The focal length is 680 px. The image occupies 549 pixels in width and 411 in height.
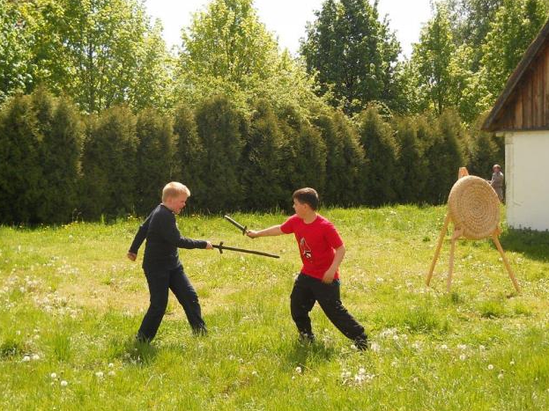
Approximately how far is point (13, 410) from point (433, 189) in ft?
83.8

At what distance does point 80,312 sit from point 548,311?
6821 mm

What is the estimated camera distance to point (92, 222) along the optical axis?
68.7 feet

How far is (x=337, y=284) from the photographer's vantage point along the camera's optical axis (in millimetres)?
7704

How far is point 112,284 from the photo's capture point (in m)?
12.2

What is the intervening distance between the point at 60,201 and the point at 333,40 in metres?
25.5

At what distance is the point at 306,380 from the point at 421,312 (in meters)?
3.02

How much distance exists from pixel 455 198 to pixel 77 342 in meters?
7.05

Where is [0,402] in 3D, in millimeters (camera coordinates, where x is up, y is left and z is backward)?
(-1756, 2438, -5897)

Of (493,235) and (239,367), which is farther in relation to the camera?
(493,235)

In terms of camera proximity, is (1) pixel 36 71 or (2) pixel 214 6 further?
(2) pixel 214 6

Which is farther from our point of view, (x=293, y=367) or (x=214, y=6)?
(x=214, y=6)

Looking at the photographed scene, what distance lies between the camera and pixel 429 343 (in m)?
8.05

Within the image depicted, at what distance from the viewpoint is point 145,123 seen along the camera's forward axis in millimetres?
22630

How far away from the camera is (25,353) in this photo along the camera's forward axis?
7.45 meters

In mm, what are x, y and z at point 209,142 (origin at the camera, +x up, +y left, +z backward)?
(2241, 2306, -23852)

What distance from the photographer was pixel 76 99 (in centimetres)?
3149

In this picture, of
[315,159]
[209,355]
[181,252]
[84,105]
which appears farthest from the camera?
[84,105]

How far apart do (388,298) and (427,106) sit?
3514cm

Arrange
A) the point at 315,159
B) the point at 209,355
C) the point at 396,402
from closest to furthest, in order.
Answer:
the point at 396,402 < the point at 209,355 < the point at 315,159

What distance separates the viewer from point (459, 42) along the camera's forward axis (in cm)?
6107

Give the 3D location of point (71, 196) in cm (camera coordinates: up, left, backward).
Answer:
(27, 618, -2042)

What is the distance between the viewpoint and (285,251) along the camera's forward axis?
16144mm
